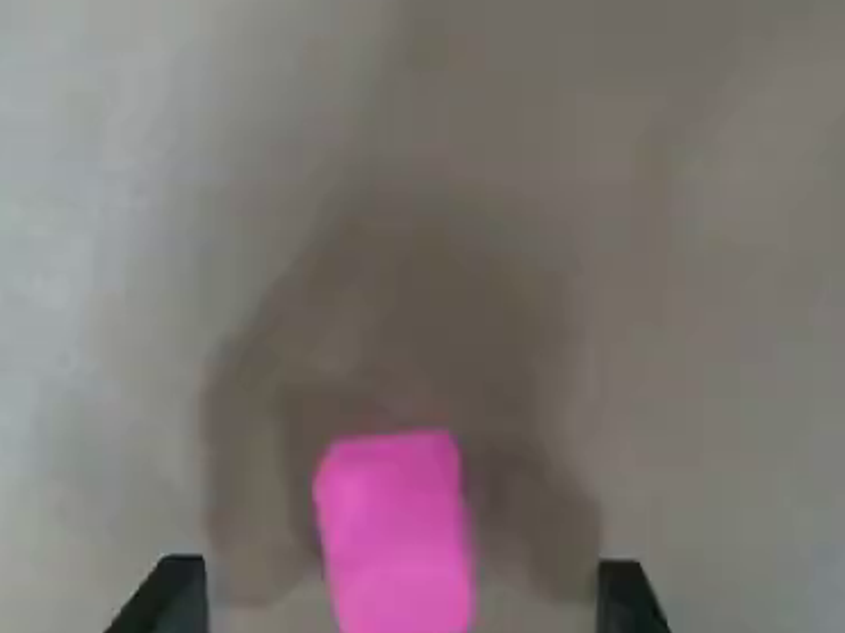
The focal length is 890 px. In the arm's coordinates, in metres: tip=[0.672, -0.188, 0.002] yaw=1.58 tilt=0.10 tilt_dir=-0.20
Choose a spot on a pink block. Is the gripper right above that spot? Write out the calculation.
Pink block: pixel (395, 538)
Where the gripper would land: (405, 588)
Gap right in the image ≈ -0.001 m
Gap up in the image ≈ 0.015 m
Image right, in the arm's axes = (cos(yaw), sin(yaw)) = (cos(1.58), sin(1.58)) = (-0.009, 1.000)
Image up, in the arm's axes = (-sin(yaw), cos(yaw)) = (-1.000, -0.009)
Move = gap right × image right + gap up × image up = -0.001 × (-0.009, 1.000) + 0.015 × (-1.000, -0.009) = (-0.015, -0.001) m
New position = tip + move = (0.672, -0.188) + (-0.015, -0.001) = (0.657, -0.189) m
Length of the move = √((-0.015)² + (-0.001)²) = 0.015 m
Lined up (within 0.02 m)? 0.015 < 0.02, so yes
